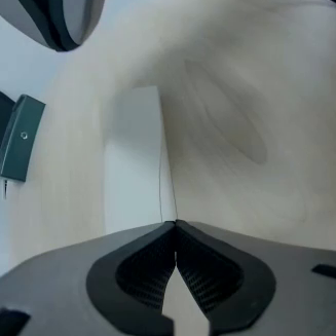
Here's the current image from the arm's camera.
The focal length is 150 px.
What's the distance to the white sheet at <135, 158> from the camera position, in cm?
14.1cm
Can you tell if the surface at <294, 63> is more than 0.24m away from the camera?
nope
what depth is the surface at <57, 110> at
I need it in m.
0.316m
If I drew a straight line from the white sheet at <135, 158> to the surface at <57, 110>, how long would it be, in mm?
321mm
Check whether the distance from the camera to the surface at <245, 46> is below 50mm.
nope
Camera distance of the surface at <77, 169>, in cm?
20.9cm
